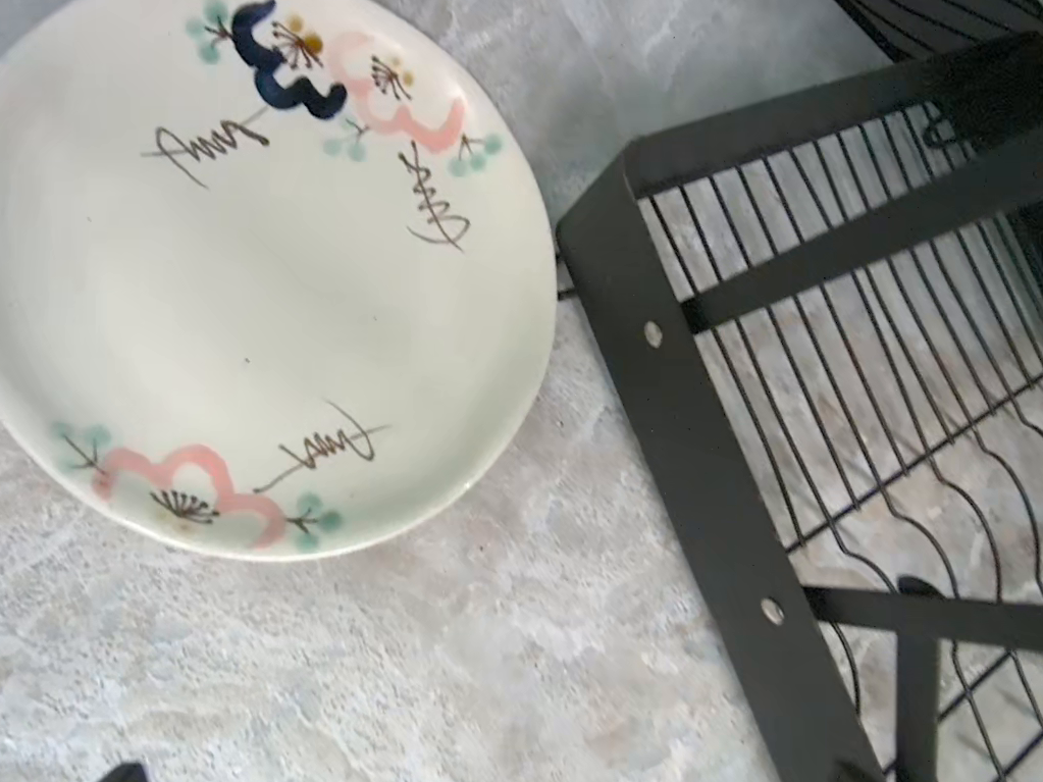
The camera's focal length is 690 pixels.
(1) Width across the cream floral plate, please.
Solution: The cream floral plate measures 19.7cm across.
